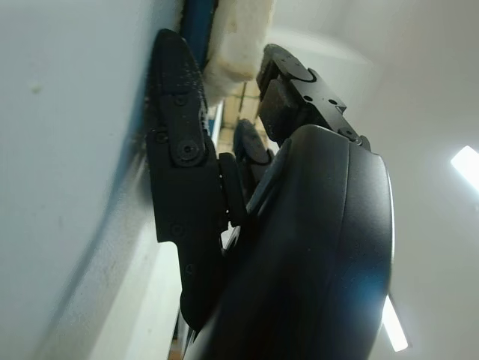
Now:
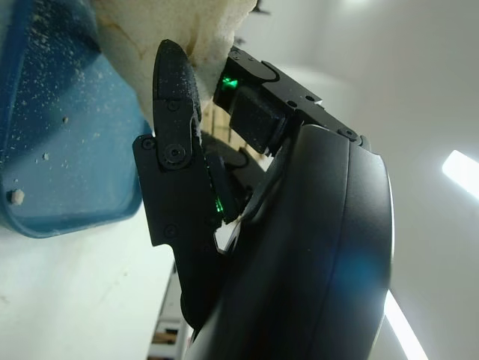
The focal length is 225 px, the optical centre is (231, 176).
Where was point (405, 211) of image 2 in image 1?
[406, 201]
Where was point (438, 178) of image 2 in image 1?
[444, 174]
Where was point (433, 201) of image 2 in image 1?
[437, 195]
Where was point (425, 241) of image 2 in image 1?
[420, 232]
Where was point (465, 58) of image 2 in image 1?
out of view
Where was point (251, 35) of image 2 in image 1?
out of view
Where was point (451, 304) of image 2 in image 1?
[432, 292]
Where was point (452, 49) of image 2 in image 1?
out of view
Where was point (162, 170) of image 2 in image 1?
on the gripper
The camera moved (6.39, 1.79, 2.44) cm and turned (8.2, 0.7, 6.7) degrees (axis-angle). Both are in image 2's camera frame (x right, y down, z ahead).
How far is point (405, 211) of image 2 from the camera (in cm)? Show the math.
Same point in image 1: (406, 201)
Lens distortion: small
Without the rotation = (406, 201) rotated by (-8.2, -0.7, -6.7) degrees = (409, 213)
Parallax in x = 409 - 405 = 4 px, too small to triangulate
Depth by eye ≈ 225.7 cm
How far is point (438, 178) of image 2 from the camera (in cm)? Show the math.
Same point in image 1: (444, 174)
Lens distortion: small
Without the rotation = (444, 174) rotated by (-8.2, -0.7, -6.7) degrees = (439, 182)
Parallax in y = 182 - 178 = 4 px, too small to triangulate
Depth by eye ≈ 201.1 cm
